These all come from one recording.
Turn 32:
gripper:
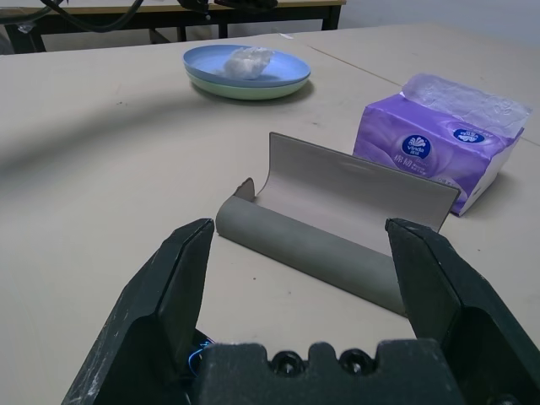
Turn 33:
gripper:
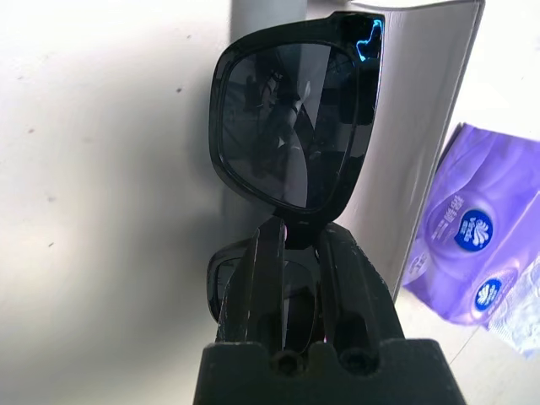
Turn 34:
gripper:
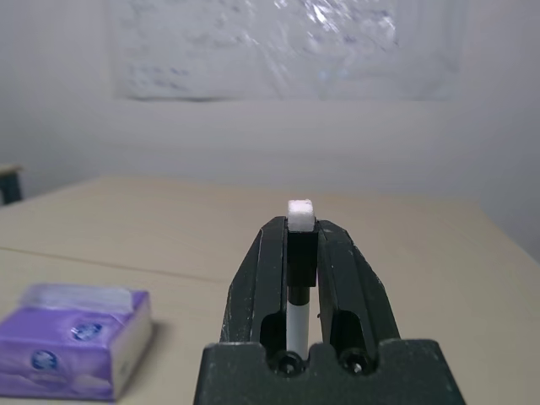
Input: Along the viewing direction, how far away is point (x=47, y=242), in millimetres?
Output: 634 mm
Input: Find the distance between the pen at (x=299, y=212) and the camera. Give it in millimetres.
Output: 118 mm
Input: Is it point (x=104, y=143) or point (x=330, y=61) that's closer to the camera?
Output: point (x=330, y=61)
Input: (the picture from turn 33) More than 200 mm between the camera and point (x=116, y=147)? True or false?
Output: false
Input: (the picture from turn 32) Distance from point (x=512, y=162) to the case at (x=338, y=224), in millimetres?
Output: 253 mm
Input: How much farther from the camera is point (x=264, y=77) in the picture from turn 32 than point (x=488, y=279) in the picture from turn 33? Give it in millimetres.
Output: 314 mm
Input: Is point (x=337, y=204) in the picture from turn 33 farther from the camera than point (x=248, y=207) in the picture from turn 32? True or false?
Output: false
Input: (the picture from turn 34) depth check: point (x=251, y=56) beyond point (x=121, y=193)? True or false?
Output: true
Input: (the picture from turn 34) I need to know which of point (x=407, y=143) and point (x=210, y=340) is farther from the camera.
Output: point (x=407, y=143)
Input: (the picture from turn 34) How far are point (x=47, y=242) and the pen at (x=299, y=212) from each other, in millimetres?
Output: 676 mm
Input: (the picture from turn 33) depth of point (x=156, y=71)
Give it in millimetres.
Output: 131 mm
